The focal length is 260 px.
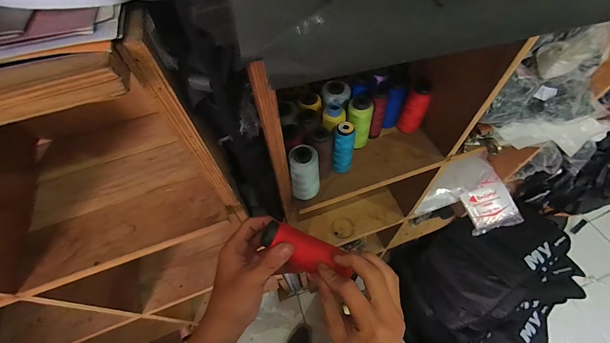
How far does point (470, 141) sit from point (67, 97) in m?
0.620

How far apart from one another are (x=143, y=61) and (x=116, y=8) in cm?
4.7

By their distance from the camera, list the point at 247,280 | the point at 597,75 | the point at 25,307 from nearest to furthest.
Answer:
the point at 247,280 < the point at 597,75 < the point at 25,307

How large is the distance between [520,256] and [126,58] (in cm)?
114.9

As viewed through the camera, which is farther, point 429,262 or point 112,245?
point 429,262

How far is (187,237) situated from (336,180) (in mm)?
283

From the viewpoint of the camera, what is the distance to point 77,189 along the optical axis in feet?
1.558

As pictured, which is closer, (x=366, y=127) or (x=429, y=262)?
(x=366, y=127)

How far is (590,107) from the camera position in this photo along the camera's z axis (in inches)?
20.80

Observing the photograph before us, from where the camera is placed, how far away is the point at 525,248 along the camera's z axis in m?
0.877

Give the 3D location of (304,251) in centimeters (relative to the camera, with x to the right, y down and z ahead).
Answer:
(-0.1, 8.5, 27.4)

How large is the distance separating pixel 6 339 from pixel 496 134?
119.0 centimetres

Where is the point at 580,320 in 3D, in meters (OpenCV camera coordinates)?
(1.199, 0.649, 1.122)

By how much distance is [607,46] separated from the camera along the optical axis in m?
0.469

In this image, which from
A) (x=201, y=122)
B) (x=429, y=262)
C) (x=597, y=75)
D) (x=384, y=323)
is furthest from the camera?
(x=429, y=262)

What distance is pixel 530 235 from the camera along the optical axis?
88.8cm

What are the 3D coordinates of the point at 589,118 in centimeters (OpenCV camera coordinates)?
(59.0, -11.0, 53.5)

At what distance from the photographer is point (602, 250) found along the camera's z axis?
1.256 meters

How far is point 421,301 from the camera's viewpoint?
3.394 ft

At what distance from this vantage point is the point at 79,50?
0.628 ft

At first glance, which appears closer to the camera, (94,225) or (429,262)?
(94,225)

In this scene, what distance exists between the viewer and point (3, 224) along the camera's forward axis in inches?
16.03

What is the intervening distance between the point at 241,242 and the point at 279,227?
51 millimetres
